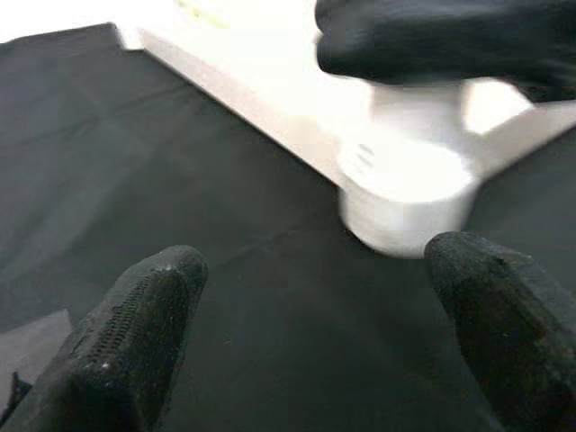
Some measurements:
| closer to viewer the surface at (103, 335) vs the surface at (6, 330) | the surface at (103, 335) |
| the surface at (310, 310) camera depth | 0.167 m |
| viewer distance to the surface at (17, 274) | 0.200 m |
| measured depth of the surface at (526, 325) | 0.062 m |
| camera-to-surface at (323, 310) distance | 0.166 m |
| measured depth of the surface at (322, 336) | 0.156 m |
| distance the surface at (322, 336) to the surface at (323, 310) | 0.014 m |
